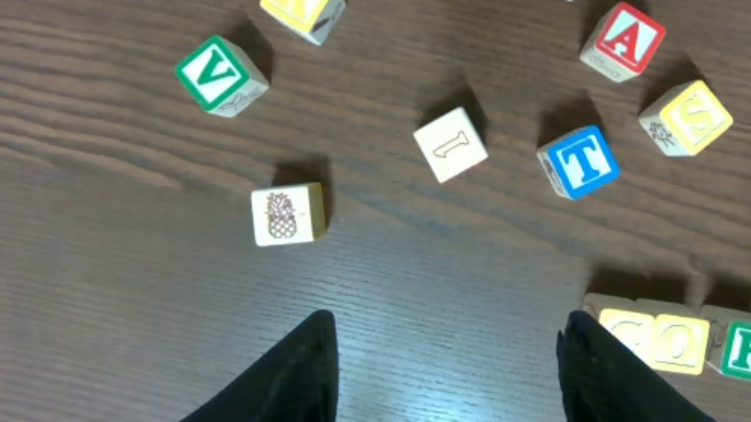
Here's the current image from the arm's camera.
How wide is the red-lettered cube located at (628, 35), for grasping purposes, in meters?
0.032
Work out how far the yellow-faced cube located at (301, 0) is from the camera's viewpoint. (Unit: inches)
10.1
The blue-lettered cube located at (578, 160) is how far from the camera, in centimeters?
25.9
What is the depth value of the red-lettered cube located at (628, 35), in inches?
10.2
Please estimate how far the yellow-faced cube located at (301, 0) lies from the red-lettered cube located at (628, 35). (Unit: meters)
0.172
